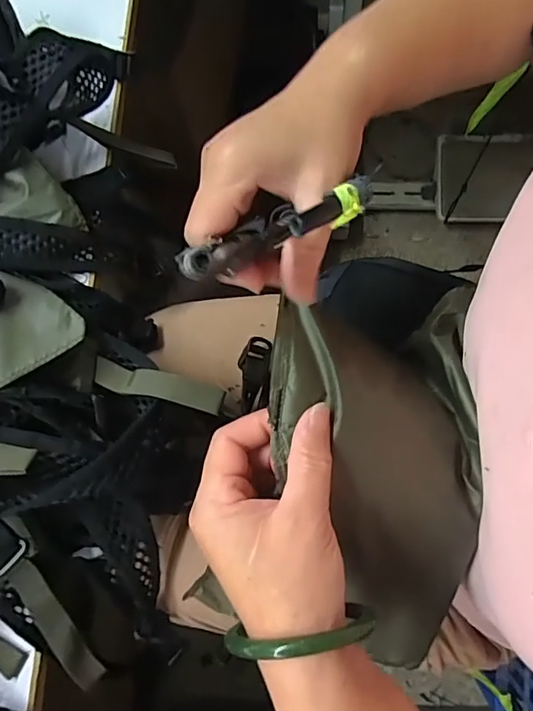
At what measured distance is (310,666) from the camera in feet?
0.694

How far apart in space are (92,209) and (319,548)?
15.36 inches

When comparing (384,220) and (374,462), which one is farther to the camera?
(384,220)

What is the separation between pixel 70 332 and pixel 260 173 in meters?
0.213

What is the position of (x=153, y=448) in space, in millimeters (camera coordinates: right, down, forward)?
(-95, 81, 432)

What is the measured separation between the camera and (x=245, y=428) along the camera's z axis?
0.261 meters

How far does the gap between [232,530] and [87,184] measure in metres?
0.383

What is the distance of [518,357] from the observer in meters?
0.267

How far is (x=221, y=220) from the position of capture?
25.1cm

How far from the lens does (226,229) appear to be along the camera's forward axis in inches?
10.01

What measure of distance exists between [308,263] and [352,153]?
6.2 cm

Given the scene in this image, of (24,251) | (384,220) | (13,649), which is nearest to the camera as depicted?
(13,649)

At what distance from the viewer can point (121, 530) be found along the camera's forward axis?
38.8 cm

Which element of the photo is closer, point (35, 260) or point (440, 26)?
point (440, 26)

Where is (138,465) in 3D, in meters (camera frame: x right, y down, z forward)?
(-0.093, 0.082, 0.372)

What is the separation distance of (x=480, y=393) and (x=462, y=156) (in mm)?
968

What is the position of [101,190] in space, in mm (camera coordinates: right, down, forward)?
(-155, -158, 488)

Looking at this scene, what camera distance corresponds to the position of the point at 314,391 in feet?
0.868

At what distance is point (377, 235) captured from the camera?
126.4 centimetres

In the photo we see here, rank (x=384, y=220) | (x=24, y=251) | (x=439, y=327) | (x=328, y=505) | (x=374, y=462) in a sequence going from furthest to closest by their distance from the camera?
(x=384, y=220)
(x=24, y=251)
(x=439, y=327)
(x=374, y=462)
(x=328, y=505)

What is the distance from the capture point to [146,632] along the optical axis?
16.05 inches

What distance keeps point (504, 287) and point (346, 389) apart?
115 mm

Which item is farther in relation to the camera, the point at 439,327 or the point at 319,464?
the point at 439,327
